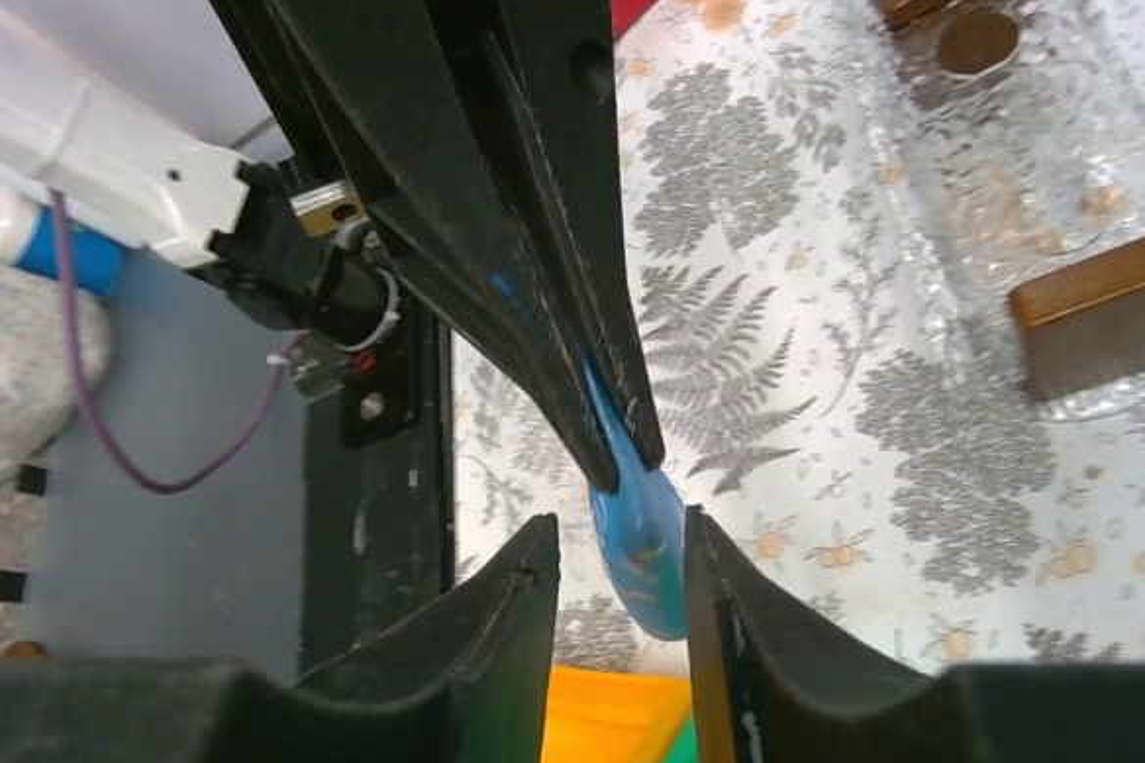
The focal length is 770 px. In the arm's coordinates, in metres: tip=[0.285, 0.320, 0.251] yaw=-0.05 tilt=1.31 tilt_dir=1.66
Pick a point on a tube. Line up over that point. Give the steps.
Tube: pixel (644, 540)
Going straight down, the gripper lands at: (661, 549)
Offset right in the image ≈ -0.004 m
Offset up in the image ≈ 0.003 m
Image right, in the arm's axes = (cos(yaw), sin(yaw)) = (cos(-0.05), sin(-0.05)) = (0.999, -0.050)
Image up, in the arm's axes = (-sin(yaw), cos(yaw)) = (0.050, 0.999)
Move = offset right × image right + offset up × image up = -0.004 × (0.999, -0.050) + 0.003 × (0.050, 0.999) = (-0.004, 0.003) m
Goal = tip + move = (0.285, 0.320) + (-0.004, 0.003) = (0.281, 0.323) m
Length of the move = √((-0.004)² + 0.003²) = 0.005 m
Already lined up (within 0.02 m)? 0.005 < 0.02, so yes
